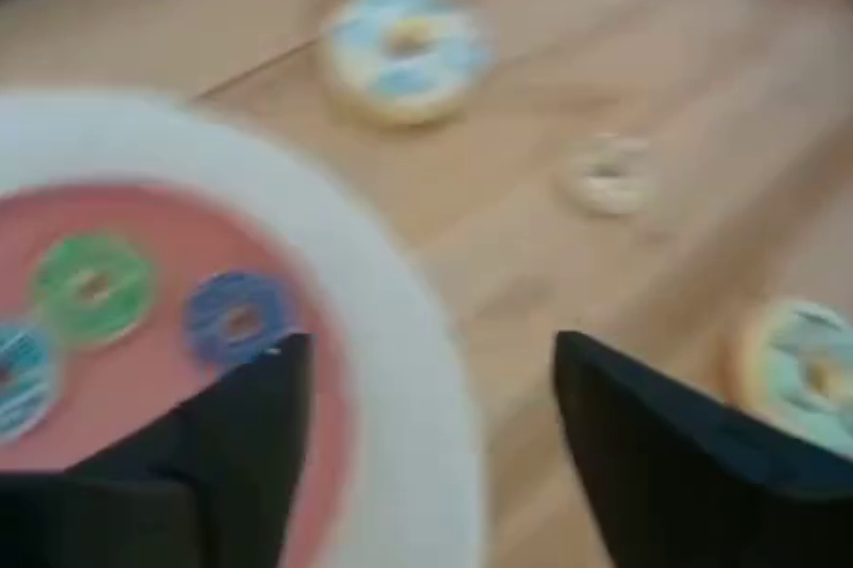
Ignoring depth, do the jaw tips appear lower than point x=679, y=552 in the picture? nope
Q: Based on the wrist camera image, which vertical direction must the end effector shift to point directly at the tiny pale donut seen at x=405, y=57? up
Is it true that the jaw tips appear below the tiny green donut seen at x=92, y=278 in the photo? yep
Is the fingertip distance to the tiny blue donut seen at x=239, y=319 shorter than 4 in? nope
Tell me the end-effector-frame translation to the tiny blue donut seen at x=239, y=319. left by 2.8 in / down by 2.2 in / forward by 5.4 in
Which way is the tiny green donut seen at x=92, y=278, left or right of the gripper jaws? left
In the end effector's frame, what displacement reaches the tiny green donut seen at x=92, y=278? left by 5.2 in / down by 1.5 in / forward by 5.4 in
